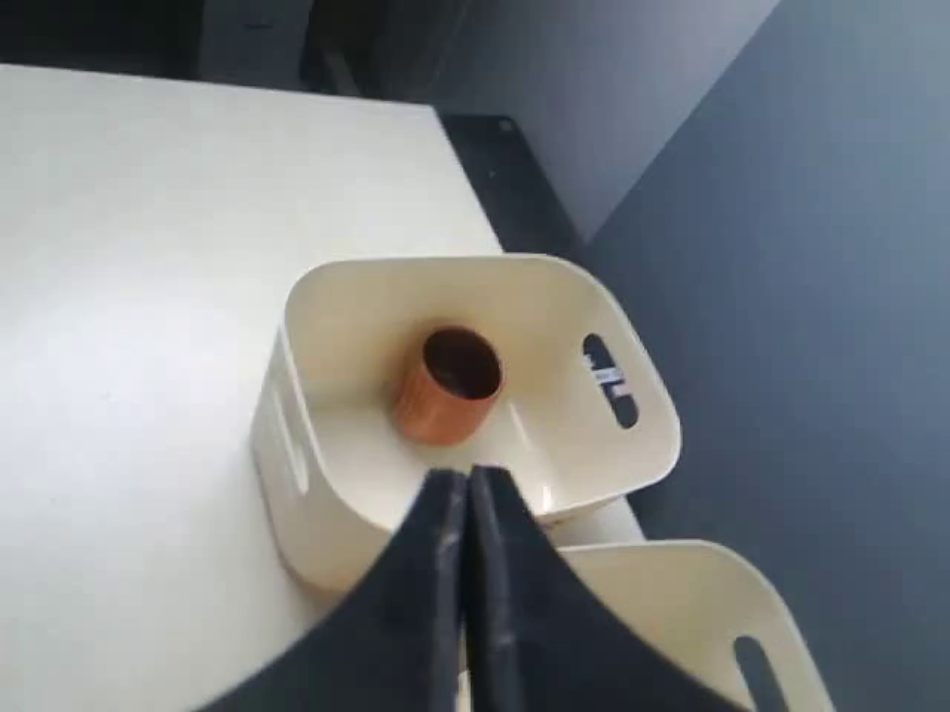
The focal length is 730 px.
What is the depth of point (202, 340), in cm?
53.0
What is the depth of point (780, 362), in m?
0.82
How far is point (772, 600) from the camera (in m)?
0.43
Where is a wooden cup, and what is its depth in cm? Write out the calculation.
Pixel: (453, 378)
Opposite edges: (432, 443), (470, 329)
Size in the image = sqrt((470 - 432)**2 + (443 - 329)**2) = 120 px
Actual size ~ 9.0 cm
Distance = focal length * actual size / size in the image = 730 * 9.0 / 120 = 54.8 cm
